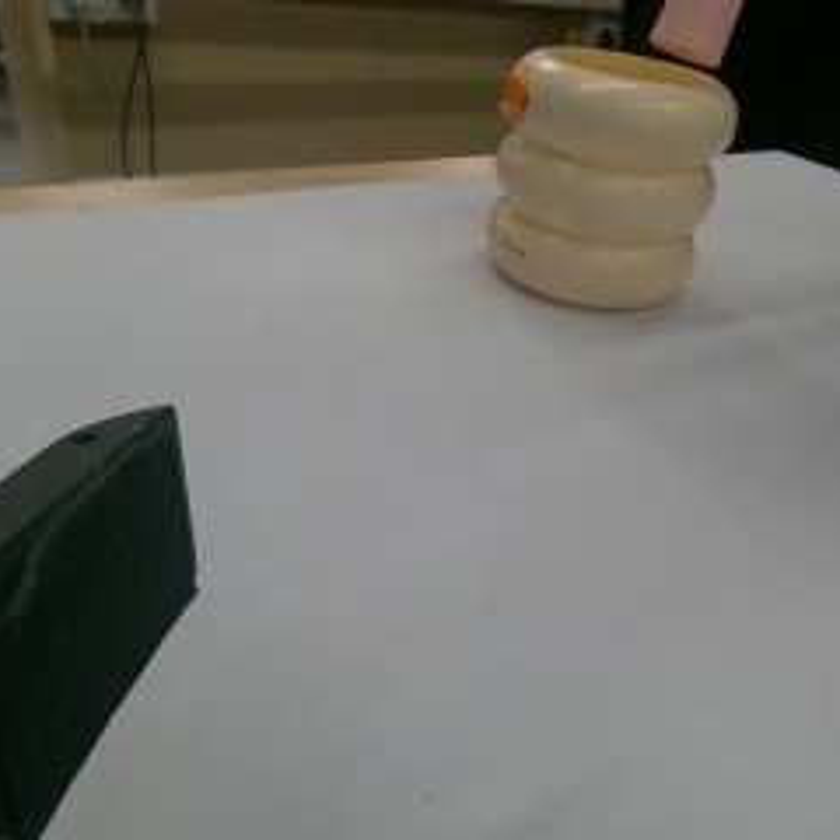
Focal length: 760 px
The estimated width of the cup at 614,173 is 10 centimetres.
